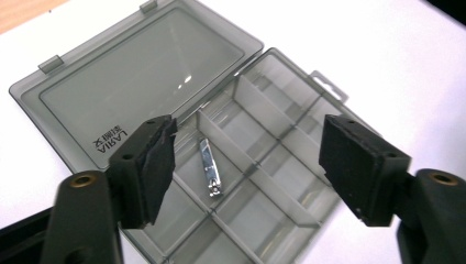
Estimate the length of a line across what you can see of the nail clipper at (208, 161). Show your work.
True size ≈ 5.2 cm
Opposite edges: (204, 139), (216, 194)
Size in pixels = √((216 - 204)² + (194 - 139)²) = 56 px
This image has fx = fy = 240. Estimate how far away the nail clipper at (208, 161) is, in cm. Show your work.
Distance from the camera = focal length × true size / size in pixels = 240 × 5.2 / 56 = 22.3 cm
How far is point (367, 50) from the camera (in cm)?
29.7
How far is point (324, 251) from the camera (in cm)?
20.6
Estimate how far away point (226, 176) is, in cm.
21.6
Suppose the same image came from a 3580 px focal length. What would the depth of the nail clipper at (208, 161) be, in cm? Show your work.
Distance from the camera = focal length × true size / size in pixels = 3580 × 5.2 / 56 = 332.4 cm
